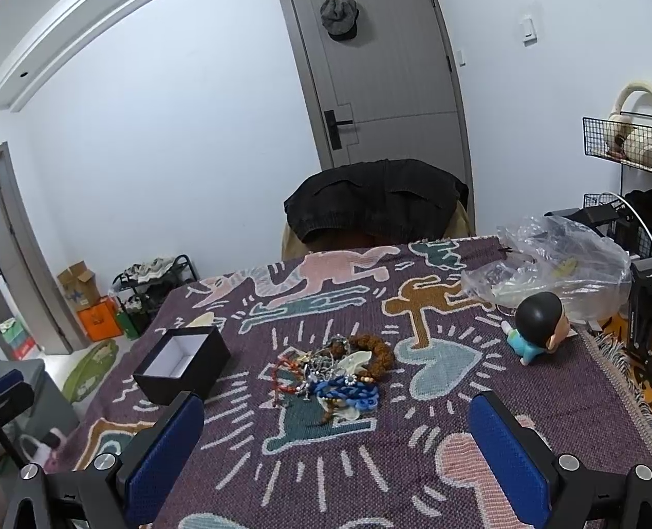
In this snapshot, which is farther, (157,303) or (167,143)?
(157,303)

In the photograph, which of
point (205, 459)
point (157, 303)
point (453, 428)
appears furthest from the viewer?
point (157, 303)

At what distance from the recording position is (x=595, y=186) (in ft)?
2.15

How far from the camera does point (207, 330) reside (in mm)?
451

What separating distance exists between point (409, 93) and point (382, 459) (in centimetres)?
180.7

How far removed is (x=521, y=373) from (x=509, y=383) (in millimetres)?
21

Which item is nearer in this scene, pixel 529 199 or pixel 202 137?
pixel 529 199

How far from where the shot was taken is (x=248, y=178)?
6.000 feet

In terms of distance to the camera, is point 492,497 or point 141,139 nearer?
point 492,497

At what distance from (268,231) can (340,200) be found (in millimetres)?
1208

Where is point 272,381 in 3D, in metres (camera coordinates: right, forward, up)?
(-0.072, 0.395, -0.153)

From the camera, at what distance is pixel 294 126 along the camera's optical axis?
5.566 feet

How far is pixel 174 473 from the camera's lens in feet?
0.25

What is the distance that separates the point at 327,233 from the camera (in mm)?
838

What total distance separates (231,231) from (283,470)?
1844 mm

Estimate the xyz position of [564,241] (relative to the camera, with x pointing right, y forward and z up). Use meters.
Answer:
(0.354, 0.375, 0.047)

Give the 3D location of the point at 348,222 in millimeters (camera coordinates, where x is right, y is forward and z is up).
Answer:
(57, 822, 110)

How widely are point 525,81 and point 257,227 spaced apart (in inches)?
65.41

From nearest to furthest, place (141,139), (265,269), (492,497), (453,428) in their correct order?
(492,497) → (453,428) → (265,269) → (141,139)

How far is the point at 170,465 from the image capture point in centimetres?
7.4

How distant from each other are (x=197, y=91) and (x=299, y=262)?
1571mm

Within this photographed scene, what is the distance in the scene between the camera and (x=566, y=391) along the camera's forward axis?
251 millimetres

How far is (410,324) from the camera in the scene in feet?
1.44
